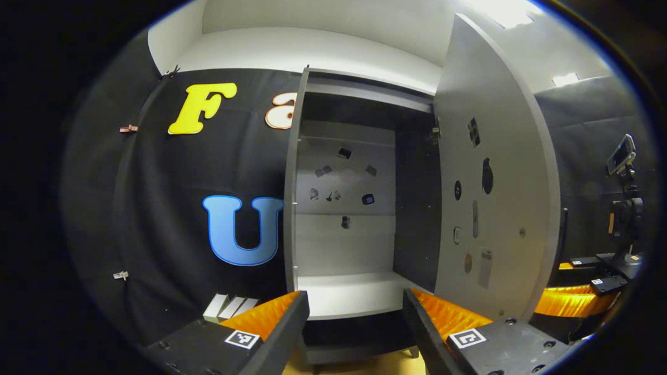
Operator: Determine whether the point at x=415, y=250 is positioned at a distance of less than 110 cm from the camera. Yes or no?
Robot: yes
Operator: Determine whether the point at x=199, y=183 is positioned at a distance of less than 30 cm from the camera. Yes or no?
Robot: no
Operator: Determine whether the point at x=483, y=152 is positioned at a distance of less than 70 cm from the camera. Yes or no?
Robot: yes
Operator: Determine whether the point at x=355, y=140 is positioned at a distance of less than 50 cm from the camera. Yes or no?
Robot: no
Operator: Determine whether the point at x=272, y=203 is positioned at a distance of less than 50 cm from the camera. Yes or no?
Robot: no
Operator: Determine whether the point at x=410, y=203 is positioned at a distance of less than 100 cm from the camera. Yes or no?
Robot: yes
